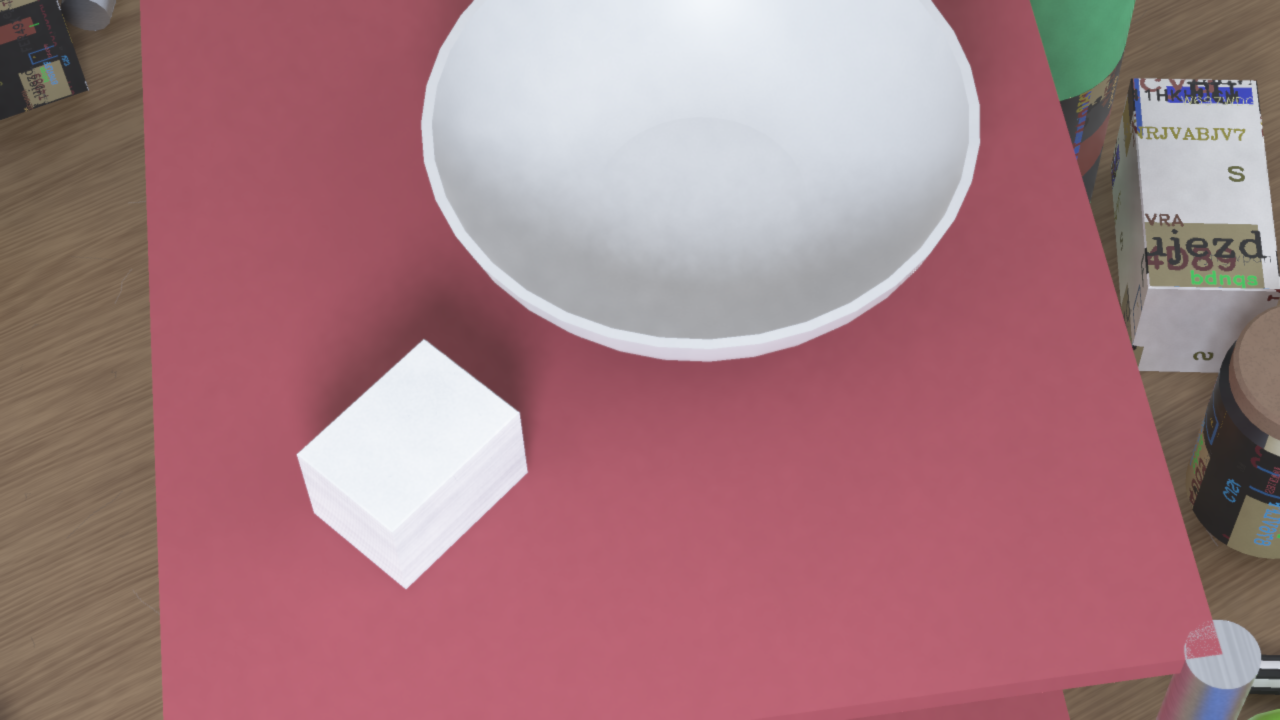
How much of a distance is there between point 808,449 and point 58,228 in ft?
2.152

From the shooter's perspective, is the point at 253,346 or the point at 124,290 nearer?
the point at 253,346

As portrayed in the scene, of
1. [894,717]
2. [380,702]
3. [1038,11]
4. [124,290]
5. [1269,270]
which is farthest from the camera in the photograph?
[124,290]

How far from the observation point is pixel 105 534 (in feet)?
3.700

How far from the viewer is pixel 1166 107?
1.155 meters

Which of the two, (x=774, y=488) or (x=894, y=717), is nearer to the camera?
(x=774, y=488)

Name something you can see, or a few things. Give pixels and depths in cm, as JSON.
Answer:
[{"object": "box", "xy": [1192, 220], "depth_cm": 111.9}]

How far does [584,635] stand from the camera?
645 millimetres

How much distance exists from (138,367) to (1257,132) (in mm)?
556

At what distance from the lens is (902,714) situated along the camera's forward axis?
0.844 m

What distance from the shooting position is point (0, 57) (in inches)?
48.25

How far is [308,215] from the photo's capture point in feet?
2.372

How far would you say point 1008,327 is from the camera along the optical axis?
2.278 feet

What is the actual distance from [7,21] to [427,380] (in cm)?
64.1

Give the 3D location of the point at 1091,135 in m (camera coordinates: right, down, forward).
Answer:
(0.207, -0.103, 1.093)

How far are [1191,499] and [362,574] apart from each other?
56.2 cm

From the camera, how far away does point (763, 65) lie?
736 millimetres

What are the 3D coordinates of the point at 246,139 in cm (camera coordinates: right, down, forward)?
(-12.2, -6.8, 73.9)
